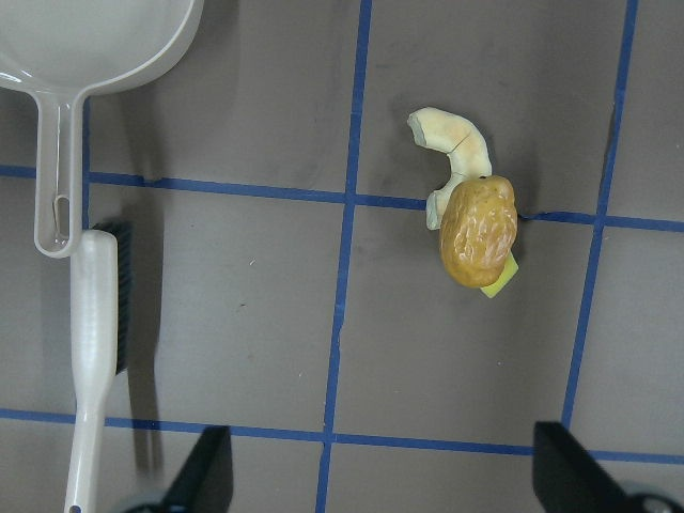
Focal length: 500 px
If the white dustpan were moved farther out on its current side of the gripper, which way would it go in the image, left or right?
left
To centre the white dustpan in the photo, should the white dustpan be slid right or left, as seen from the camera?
right
